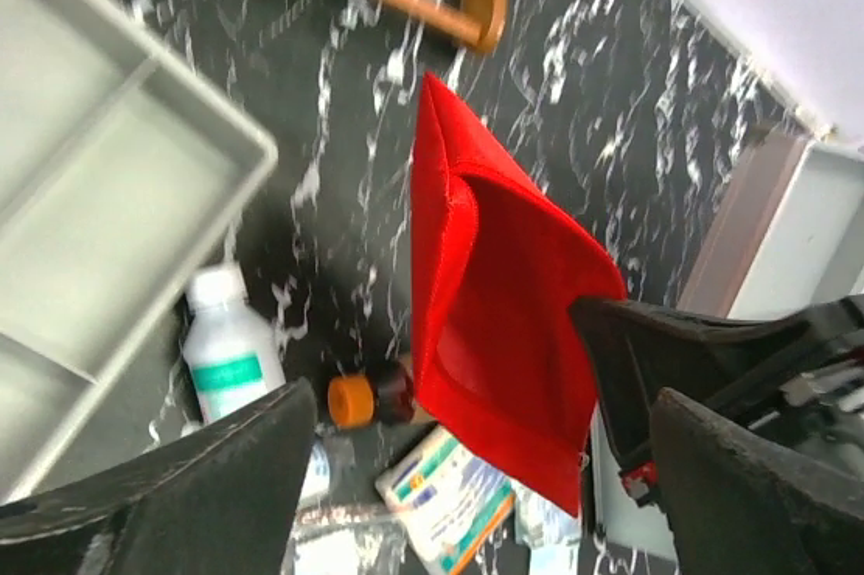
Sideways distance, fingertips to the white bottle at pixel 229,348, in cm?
I'd say 12.5 cm left.
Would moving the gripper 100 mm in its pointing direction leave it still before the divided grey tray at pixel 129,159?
Yes
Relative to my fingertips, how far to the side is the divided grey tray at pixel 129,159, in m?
Looks like 0.181 m left.
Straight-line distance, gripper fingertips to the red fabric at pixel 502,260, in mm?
It measures 134 mm.
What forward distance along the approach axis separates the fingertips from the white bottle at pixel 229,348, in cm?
Approximately 9.8 cm.
